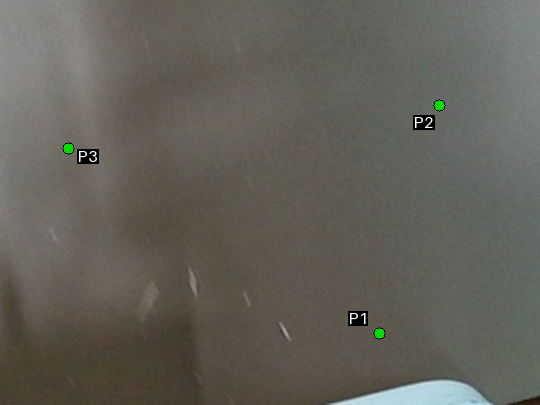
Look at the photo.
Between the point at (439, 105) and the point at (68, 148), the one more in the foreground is the point at (68, 148).
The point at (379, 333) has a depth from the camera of 12.8 inches.
